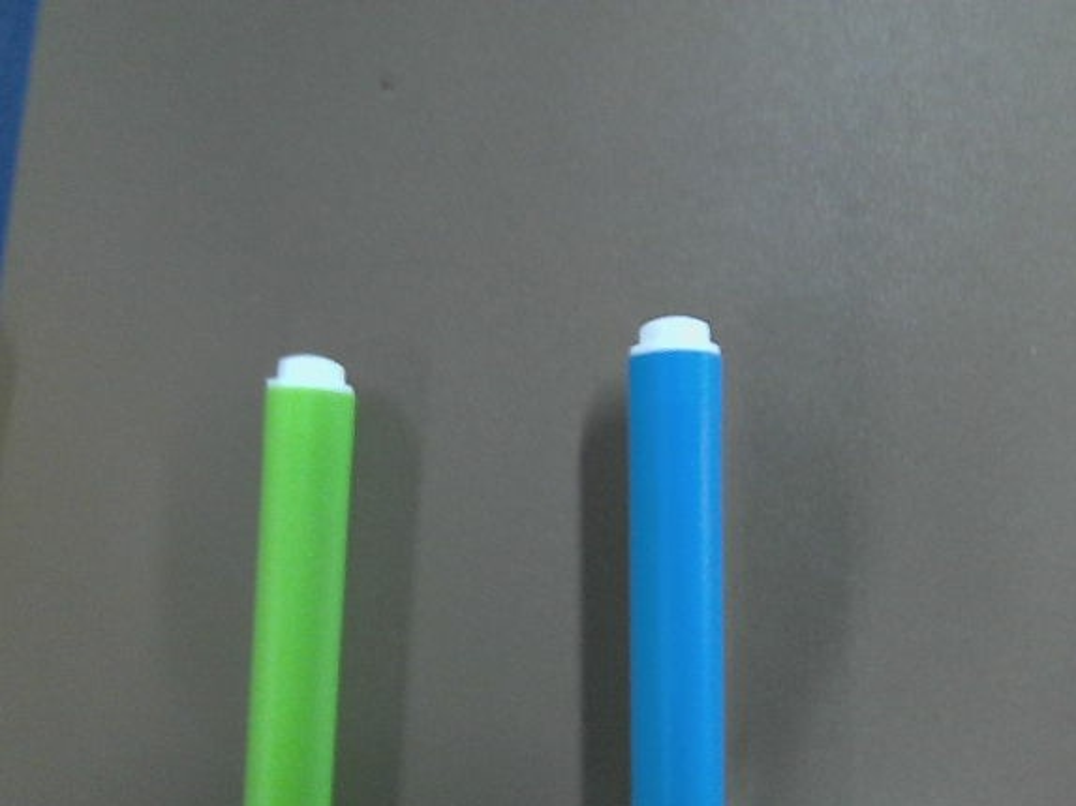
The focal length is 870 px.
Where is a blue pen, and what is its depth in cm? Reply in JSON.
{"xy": [678, 756], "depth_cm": 13.7}
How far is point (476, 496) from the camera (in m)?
0.166
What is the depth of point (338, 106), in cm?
16.8
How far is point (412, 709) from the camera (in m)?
0.165
